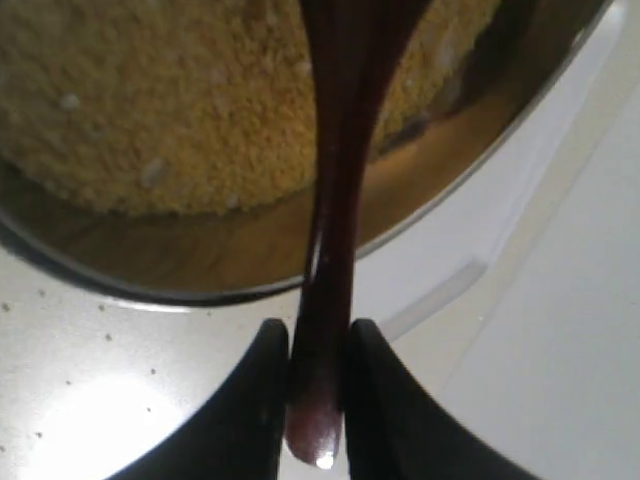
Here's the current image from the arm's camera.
What's the extra depth of the point at column 605, row 351 beyond the point at column 349, row 369?
1) 16.2 inches 2) 8.5 inches
1) 16.2 inches
What depth would a depth sensor at the camera report for the point at column 591, row 391?
1) 93.8 inches 2) 44.9 inches 3) 10.3 inches 4) 21.5 inches
4) 21.5 inches
For this image, determine the depth of the point at column 129, row 198.
1) 3.7 inches 2) 2.5 inches
1) 3.7 inches
Tell me the distance from the camera to the point at column 387, row 44.
1) 16.3 inches 2) 34.4 inches 3) 7.8 inches 4) 3.7 inches
4) 3.7 inches
The point at column 228, row 67 vs the point at column 31, row 282: is the first one farther from the camera?
1) No 2) Yes
1) No
Could you work out the distance between the point at column 31, row 282 and the point at column 591, row 391?
1) 45.2 inches 2) 10.7 inches 3) 5.2 inches 4) 22.0 inches
4) 22.0 inches
what is distance between the point at column 129, row 198 and the point at column 387, row 44
1) 2.2 inches 2) 1.1 inches
1) 2.2 inches
